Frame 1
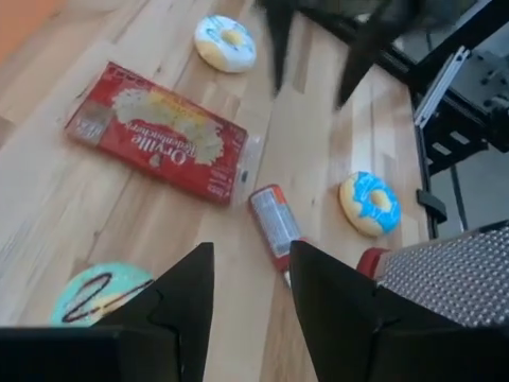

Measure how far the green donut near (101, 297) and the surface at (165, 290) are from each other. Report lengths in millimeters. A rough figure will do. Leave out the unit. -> 179
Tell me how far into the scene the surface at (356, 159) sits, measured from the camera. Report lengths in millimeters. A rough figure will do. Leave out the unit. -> 500
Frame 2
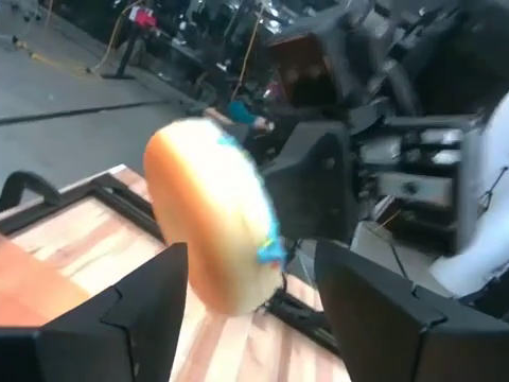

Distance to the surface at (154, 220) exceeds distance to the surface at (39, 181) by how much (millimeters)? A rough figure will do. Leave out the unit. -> 161
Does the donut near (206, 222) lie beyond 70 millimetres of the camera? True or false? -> true
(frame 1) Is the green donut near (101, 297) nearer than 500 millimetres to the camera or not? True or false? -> true
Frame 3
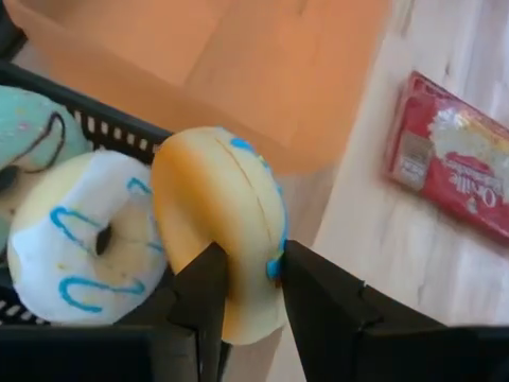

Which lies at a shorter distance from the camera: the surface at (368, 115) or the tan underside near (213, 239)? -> tan underside near (213, 239)
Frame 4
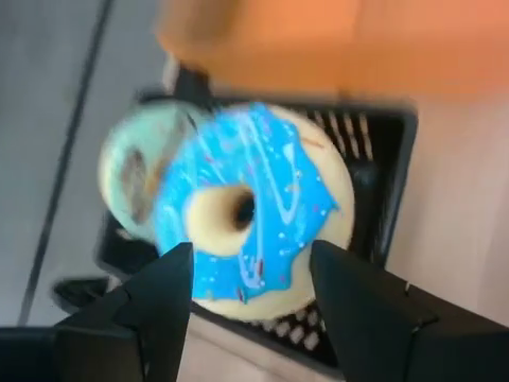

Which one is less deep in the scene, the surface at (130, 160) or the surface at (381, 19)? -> surface at (130, 160)
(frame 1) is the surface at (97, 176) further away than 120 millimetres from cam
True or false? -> true
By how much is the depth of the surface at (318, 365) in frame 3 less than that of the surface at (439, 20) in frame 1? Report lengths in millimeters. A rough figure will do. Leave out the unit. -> 195
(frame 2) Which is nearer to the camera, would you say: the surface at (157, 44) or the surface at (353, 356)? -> surface at (353, 356)
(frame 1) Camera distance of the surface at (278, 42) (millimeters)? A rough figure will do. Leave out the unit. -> 276
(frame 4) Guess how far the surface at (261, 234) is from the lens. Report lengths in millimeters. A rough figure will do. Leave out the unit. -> 124
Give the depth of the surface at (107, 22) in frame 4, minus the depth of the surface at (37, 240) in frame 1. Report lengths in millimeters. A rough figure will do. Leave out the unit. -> 1413
